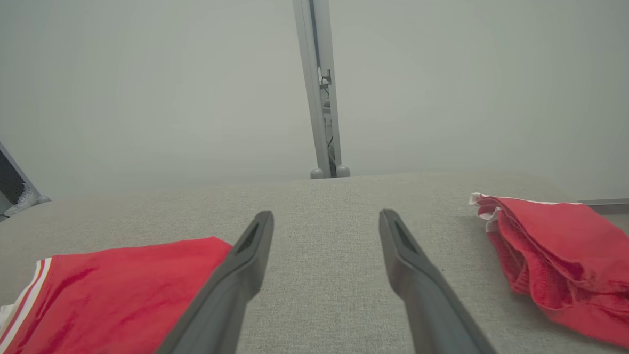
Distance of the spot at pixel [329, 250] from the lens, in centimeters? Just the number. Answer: 30.7
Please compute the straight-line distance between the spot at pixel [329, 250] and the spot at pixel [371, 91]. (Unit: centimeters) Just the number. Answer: 48.8
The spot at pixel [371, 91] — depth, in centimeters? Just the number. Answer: 67.0
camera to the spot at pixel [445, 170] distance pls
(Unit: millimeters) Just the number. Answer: 739
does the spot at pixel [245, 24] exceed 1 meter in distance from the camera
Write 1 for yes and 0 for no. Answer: 0
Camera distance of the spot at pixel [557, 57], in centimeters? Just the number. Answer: 57.7
